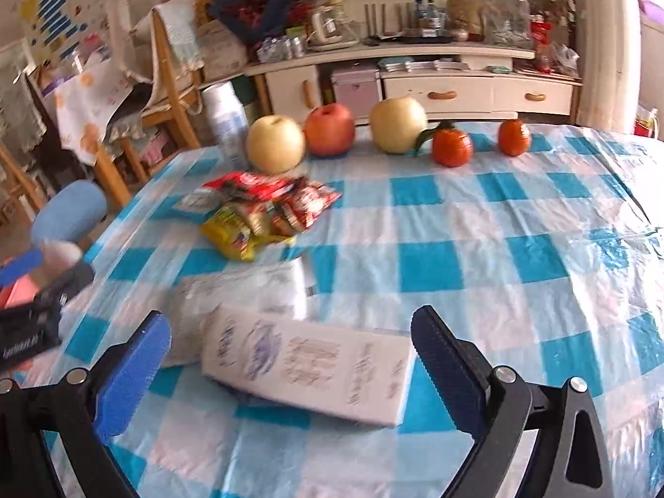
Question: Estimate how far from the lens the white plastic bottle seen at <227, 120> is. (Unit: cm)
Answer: It's 39.4 cm away.

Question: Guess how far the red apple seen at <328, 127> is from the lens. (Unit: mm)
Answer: Around 388 mm.

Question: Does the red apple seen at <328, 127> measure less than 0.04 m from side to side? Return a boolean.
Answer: False

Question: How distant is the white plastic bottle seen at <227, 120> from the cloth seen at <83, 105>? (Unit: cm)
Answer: Straight line: 115.7 cm.

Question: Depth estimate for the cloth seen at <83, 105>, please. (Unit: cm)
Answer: The cloth seen at <83, 105> sits about 105.3 cm away.

